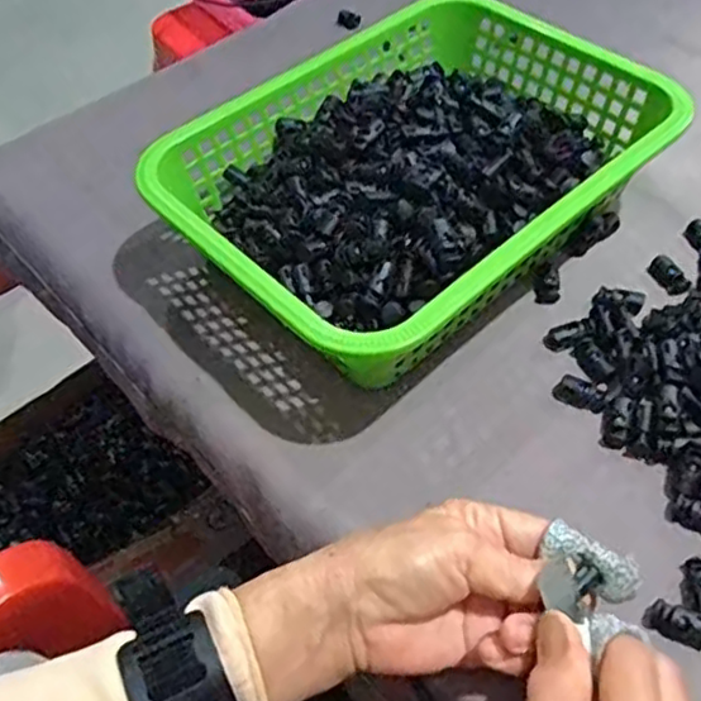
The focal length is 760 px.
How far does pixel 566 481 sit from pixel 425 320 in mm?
119

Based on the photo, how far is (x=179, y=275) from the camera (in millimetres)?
497

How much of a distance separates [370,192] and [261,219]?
0.231ft

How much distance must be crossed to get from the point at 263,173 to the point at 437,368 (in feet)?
0.559

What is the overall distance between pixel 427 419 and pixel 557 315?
0.357 feet

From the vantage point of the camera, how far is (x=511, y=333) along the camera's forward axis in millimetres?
460

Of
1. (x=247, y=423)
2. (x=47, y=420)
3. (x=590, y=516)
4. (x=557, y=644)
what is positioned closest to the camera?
(x=557, y=644)

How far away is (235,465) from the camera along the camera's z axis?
1.403 feet

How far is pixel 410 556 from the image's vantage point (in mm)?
312

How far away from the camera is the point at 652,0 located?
68.6 centimetres

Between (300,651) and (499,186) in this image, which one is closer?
(300,651)

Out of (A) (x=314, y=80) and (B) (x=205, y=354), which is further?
(A) (x=314, y=80)

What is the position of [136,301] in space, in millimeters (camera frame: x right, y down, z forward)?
(-137, -31, 491)

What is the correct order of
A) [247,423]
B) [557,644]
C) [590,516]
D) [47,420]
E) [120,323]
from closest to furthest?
[557,644], [590,516], [247,423], [120,323], [47,420]

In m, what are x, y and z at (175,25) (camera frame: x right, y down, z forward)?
(-0.265, -0.491, 1.148)

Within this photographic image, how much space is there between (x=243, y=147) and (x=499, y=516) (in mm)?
292

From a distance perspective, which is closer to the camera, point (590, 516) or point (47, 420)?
point (590, 516)

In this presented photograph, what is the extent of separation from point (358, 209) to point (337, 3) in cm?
34.2

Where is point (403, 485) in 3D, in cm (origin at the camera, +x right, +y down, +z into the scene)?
(2.8, 7.2, 40.6)

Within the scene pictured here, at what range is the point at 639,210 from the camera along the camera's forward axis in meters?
0.510

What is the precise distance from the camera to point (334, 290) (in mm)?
420

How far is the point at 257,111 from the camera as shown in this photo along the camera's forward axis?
0.494 m

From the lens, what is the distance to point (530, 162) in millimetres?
447
